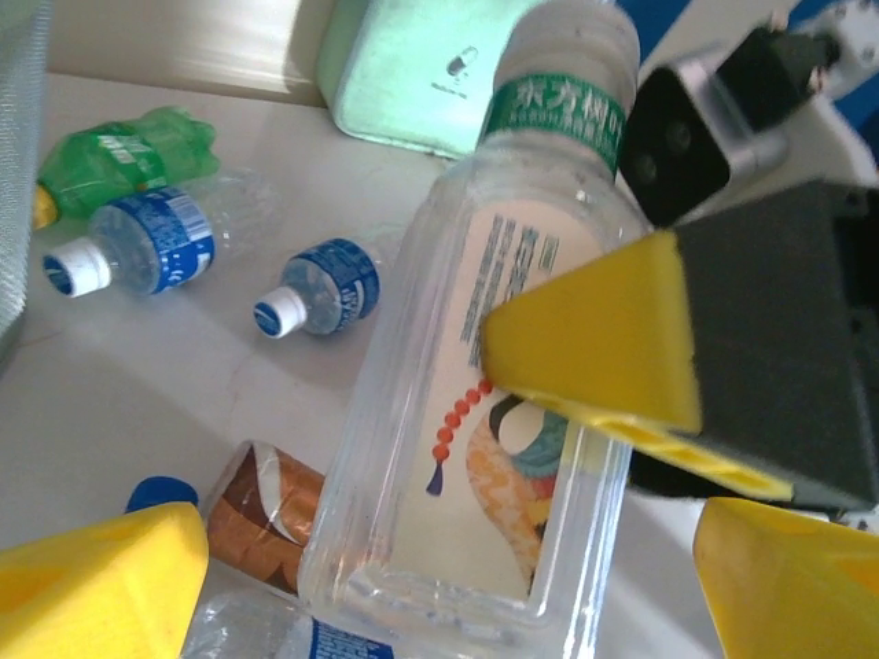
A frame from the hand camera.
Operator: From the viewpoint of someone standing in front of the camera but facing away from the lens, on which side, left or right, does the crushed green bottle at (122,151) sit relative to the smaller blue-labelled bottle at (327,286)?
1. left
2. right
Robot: 1. left
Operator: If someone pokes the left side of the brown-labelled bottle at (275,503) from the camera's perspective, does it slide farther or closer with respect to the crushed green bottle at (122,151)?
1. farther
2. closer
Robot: 1. farther
